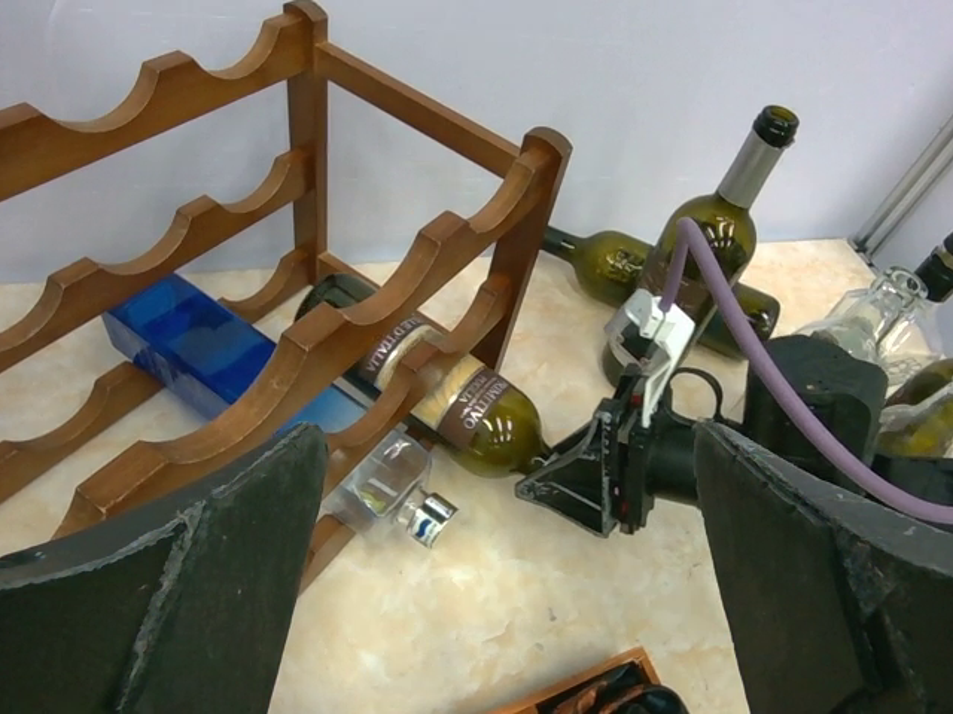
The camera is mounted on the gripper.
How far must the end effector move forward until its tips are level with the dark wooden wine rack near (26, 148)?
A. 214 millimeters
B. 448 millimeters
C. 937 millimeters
A. 214 millimeters
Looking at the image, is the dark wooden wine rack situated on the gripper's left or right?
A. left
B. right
A. left
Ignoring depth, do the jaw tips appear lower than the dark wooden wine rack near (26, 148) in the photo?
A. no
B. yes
B. yes
